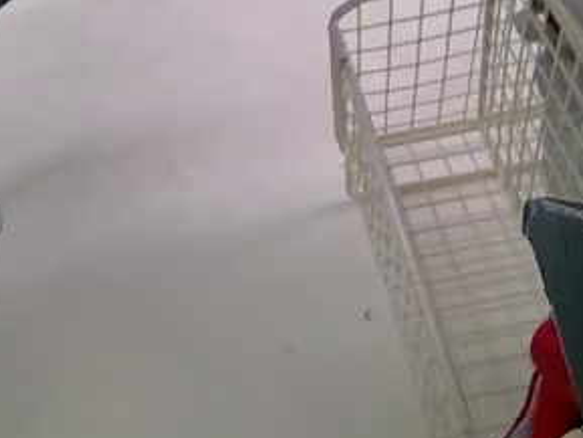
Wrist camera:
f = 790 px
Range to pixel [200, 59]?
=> Approximately 471 millimeters.
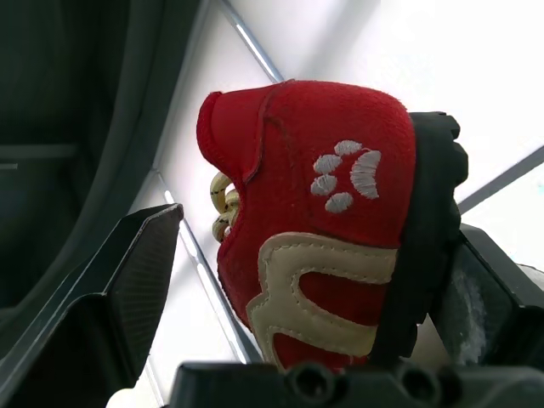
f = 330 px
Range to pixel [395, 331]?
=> Approximately 83 millimeters.
